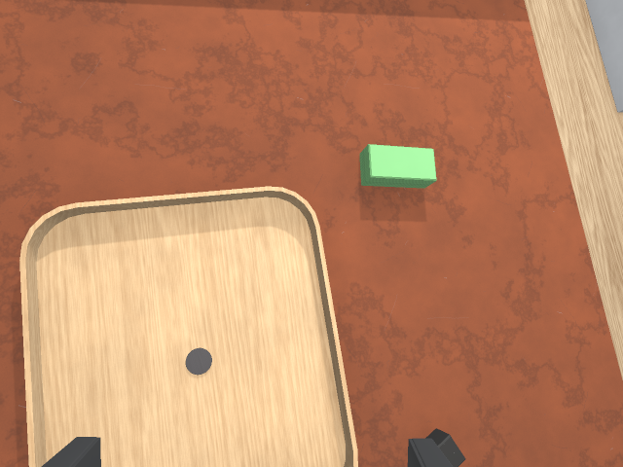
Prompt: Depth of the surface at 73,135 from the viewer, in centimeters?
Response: Estimated at 37.3 cm.

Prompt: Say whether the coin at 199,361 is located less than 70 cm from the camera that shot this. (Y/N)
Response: Y

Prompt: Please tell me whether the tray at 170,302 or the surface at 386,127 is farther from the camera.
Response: The surface at 386,127 is the more distant one.

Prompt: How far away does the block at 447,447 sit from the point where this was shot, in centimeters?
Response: Estimated at 36.9 cm.

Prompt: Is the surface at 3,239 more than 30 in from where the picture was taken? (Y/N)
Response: N

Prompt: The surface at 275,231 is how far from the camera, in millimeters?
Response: Estimated at 396 mm.

